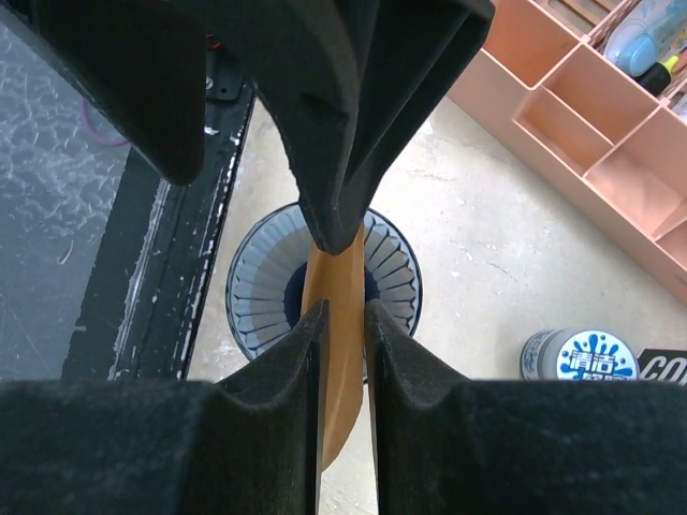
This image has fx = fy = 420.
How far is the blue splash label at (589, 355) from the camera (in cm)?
31.4
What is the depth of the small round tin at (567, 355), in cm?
32.5
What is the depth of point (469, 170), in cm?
41.8
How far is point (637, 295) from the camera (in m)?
0.39
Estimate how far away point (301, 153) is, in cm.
8.7
